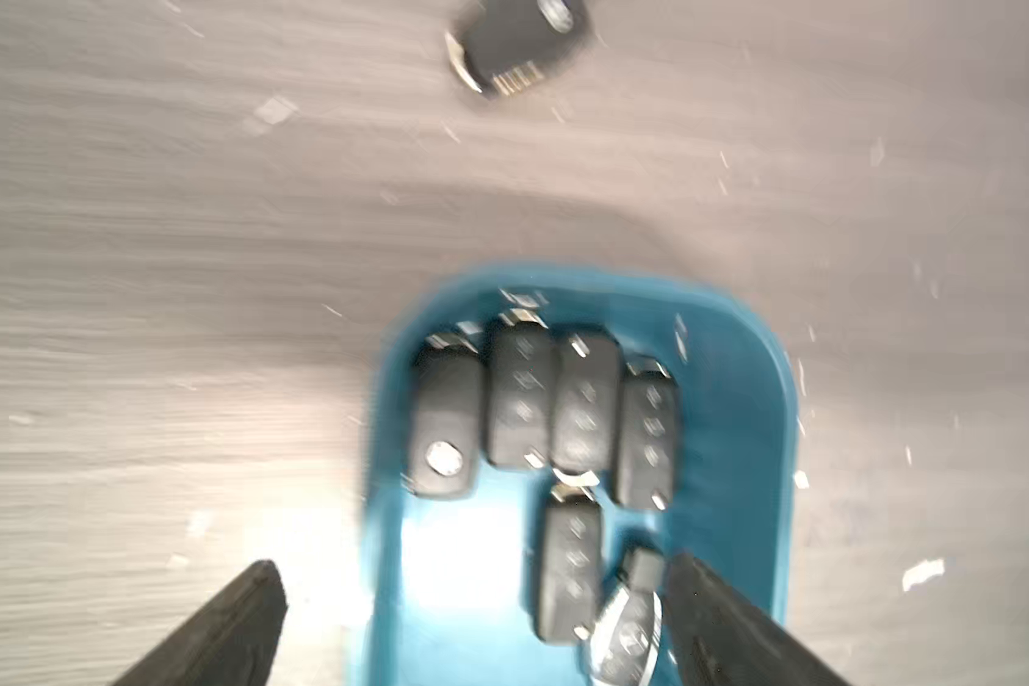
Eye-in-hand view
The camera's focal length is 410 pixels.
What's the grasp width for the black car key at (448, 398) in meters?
The black car key at (448, 398): about 0.030 metres.
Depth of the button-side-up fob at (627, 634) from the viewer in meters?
0.200 metres from the camera.
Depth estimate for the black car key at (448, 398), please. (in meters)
It's roughly 0.175 metres from the lens.
